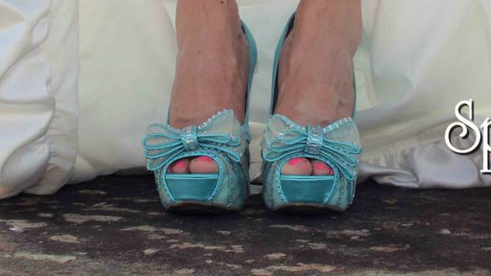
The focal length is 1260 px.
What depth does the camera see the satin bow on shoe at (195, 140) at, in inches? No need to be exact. ~47 in
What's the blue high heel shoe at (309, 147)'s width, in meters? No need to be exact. ~0.09 m
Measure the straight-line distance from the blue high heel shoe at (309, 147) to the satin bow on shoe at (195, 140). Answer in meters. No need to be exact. ~0.11 m
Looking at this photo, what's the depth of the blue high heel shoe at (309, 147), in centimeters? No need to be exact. ~118 cm
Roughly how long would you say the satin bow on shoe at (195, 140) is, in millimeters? ~100 mm
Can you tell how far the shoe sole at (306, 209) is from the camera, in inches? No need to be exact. ~46 in
